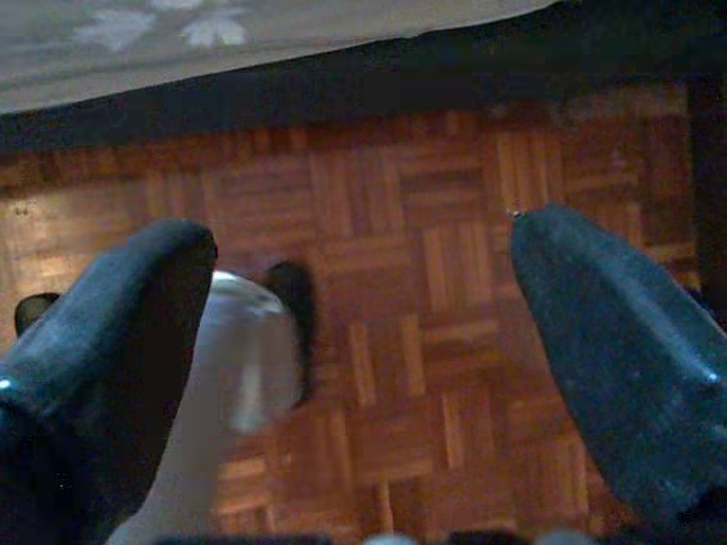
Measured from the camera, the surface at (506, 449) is 73 centimetres away.
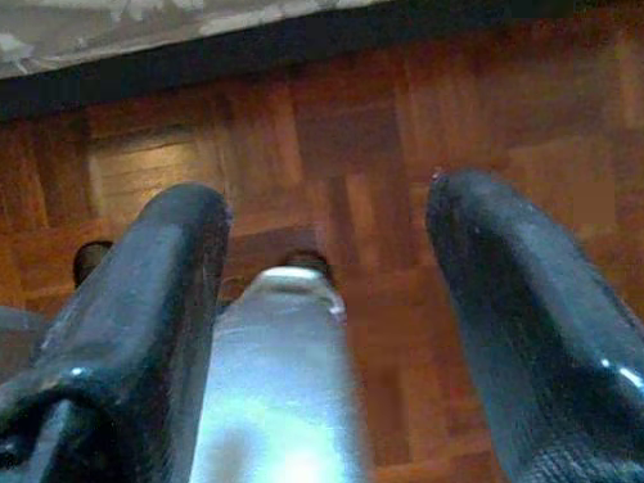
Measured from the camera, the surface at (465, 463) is 71 centimetres away.
